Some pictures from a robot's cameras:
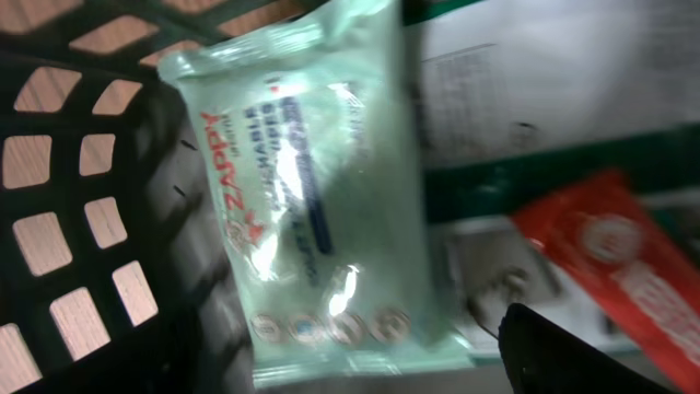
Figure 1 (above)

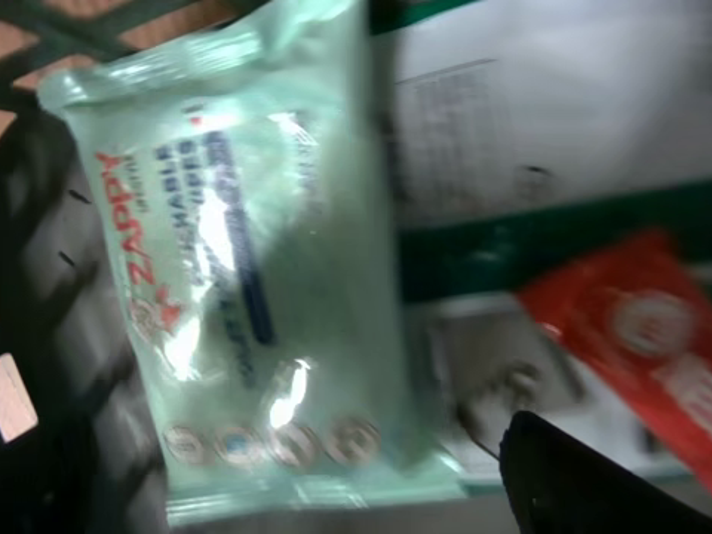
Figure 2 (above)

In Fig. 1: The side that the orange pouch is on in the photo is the right.
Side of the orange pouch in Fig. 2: right.
